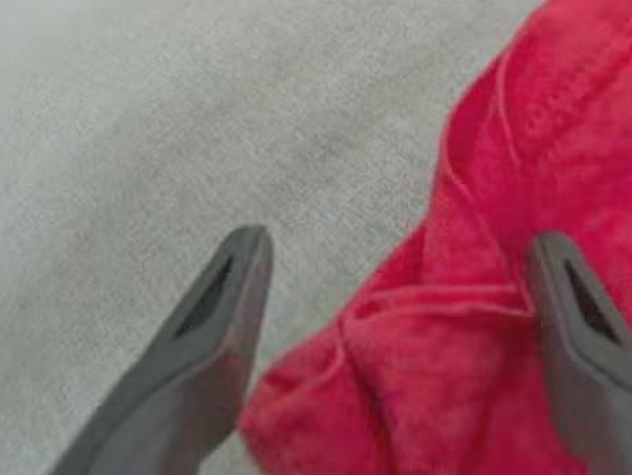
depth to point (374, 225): 18.7 cm.
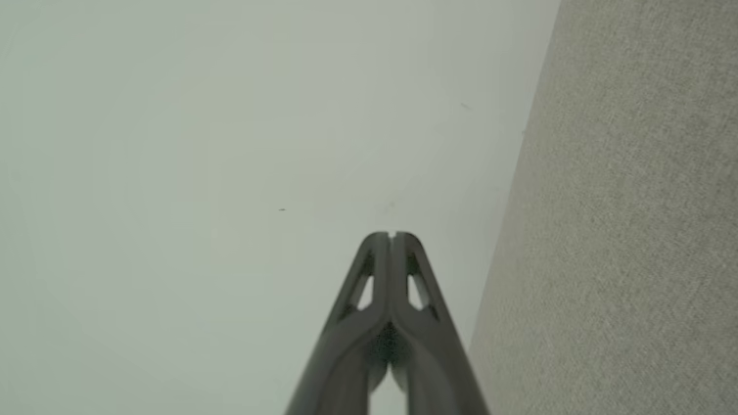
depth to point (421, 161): 68.4 cm.
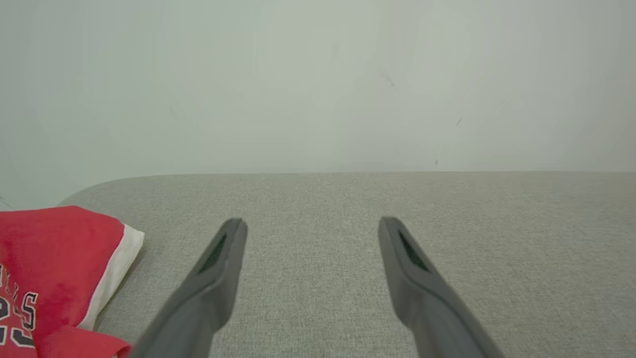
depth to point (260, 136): 71.2 cm.
